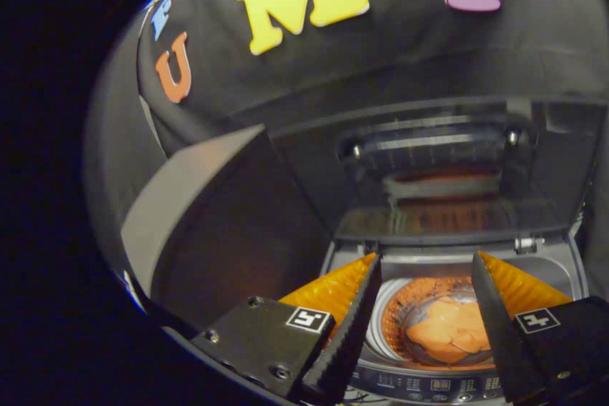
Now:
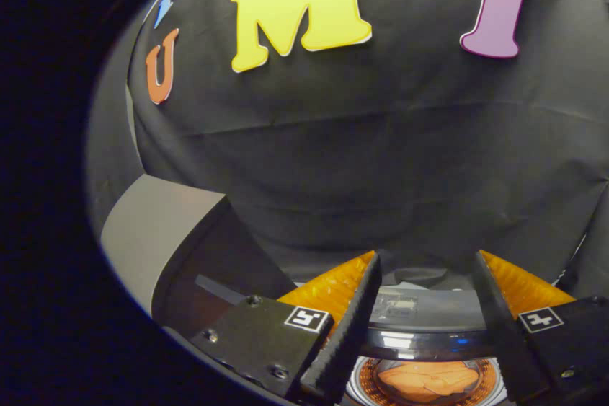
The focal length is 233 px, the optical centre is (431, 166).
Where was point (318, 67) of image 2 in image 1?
[327, 38]
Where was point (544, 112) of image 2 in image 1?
[532, 53]
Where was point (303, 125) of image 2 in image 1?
[321, 88]
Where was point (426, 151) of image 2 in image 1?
[433, 97]
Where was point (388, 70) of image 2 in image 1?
[389, 31]
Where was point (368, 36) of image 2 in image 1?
[367, 6]
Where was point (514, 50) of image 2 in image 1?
[496, 4]
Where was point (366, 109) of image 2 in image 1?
[375, 66]
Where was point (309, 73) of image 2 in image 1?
[320, 44]
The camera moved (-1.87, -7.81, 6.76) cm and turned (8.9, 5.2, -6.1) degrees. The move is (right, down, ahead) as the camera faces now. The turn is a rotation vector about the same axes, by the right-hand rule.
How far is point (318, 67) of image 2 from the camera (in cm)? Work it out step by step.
Match in image 1: (327, 38)
Lens distortion: too large to triangulate
Estimated depth ≈ 40.5 cm
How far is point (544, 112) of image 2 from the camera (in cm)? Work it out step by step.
Match in image 1: (532, 53)
Lens distortion: too large to triangulate
Estimated depth ≈ 46.1 cm
